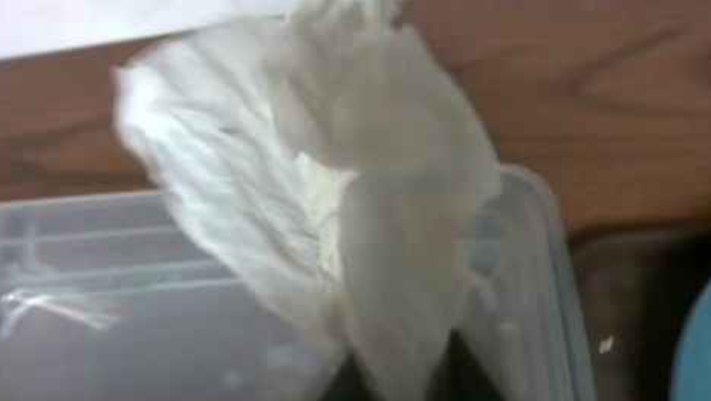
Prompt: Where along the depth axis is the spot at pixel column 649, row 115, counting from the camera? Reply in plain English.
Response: Approximately 29.5 centimeters.

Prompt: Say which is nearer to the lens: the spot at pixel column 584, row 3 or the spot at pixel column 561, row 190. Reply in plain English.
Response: Looks like the spot at pixel column 561, row 190.

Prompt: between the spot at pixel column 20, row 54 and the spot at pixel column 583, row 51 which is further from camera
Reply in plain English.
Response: The spot at pixel column 20, row 54 is further.

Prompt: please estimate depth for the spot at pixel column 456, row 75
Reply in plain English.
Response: Close to 33.2 centimeters.

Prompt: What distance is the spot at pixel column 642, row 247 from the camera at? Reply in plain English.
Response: Roughly 26.1 centimeters from the viewpoint.

